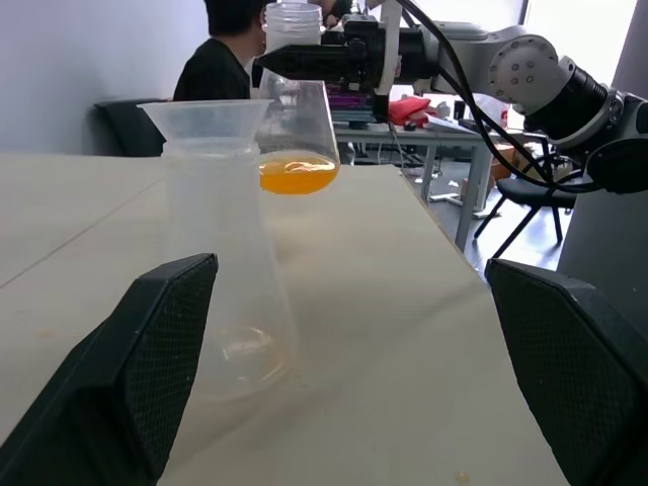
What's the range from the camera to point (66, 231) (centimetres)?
about 41.7 cm
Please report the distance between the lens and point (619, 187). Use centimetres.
about 33.2 cm
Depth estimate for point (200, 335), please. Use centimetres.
about 8.9 cm
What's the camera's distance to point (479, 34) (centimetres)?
about 31.1 cm
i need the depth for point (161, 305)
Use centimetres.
about 6.9 cm
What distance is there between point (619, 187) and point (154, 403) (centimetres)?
about 39.4 cm
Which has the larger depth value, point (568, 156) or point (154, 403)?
point (568, 156)
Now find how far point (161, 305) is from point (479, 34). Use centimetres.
about 33.6 cm
